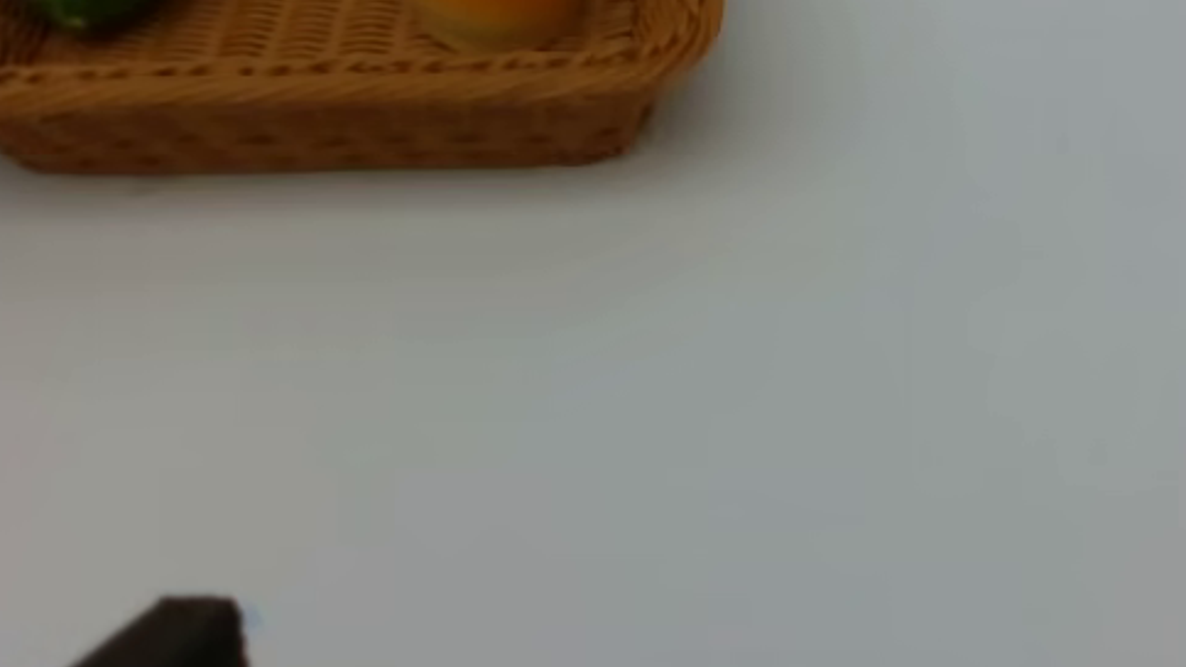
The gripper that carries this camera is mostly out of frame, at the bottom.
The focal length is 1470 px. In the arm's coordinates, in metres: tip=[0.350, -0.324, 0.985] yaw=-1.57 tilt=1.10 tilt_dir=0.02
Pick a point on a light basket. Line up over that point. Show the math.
Light basket: at (295, 126)
Spot straight below the gripper: below the image
Offset right in the image ≈ -0.156 m
Offset up in the image ≈ 0.321 m
Image right, in the arm's axes = (cos(yaw), sin(yaw)) = (cos(-1.57), sin(-1.57)) = (0.001, -1.000)
Image up, in the arm's axes = (-sin(yaw), cos(yaw)) = (1.000, 0.001)
Move = offset right × image right + offset up × image up = -0.156 × (0.001, -1.000) + 0.321 × (1.000, 0.001) = (0.321, 0.156) m
New position = tip + move = (0.350, -0.324) + (0.321, 0.156) = (0.671, -0.168) m
Length of the move = √(0.321² + 0.156²) = 0.357 m
Lined up to begin with (within 0.02 m)? 0.357 ≥ 0.02, so no
